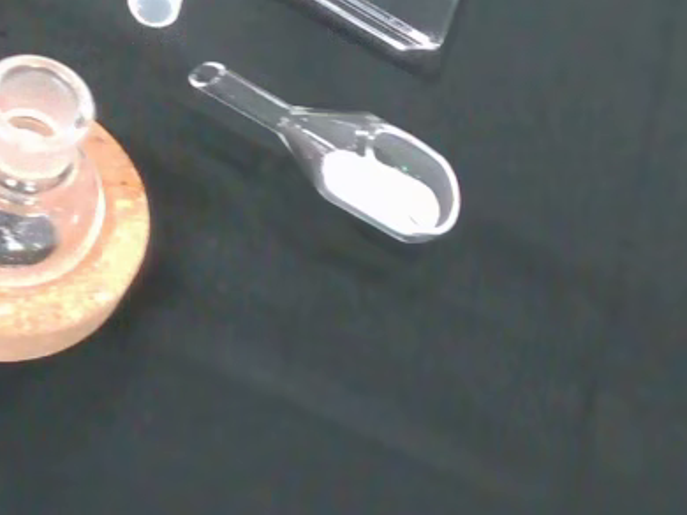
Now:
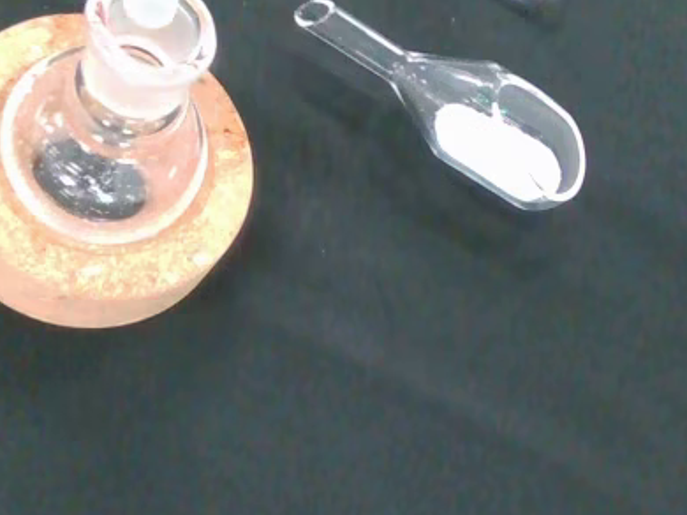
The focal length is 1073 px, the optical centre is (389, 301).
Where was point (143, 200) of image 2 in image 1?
[50, 246]
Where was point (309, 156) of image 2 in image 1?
[206, 201]
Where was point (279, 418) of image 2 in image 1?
[181, 436]
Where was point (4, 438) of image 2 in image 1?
out of view
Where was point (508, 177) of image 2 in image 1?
[388, 214]
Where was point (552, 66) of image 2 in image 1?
[431, 113]
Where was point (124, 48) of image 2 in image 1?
[14, 121]
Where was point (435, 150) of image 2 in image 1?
[322, 192]
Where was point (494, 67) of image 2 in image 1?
[370, 118]
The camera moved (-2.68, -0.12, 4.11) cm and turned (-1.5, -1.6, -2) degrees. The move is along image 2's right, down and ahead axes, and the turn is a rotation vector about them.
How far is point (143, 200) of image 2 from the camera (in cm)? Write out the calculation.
Match in image 1: (50, 246)
Lens distortion: small
Corrected for the turn = (50, 246) rotated by (1.5, 1.6, 2) degrees = (85, 207)
Parallax in x = 85 − 143 = -58 px
Pixels from centre = 85 − 389 = -304 px
Depth = (focal length × move right − pixels from centre × move ahead) / parallax = (1073 × (-2.68) − (-304) × 4.11) / (-58) = (-2875.64 − (-1249.44)) / (-58) = -1626.2 / (-58) = 28.0 cm
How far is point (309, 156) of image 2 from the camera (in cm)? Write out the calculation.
Match in image 1: (206, 201)
Lens distortion: small
Corrected for the turn = (206, 201) rotated by (1.5, 1.6, 2) degrees = (240, 167)
Parallax in x = 240 − 309 = -69 px
Pixels from centre = 240 − 389 = -149 px
Depth = (focal length × move right − pixels from centre × move ahead) / parallax = (1073 × (-2.68) − (-149) × 4.11) / (-69) = (-2875.64 − (-612.39)) / (-69) = -2263.25 / (-69) = 32.8 cm
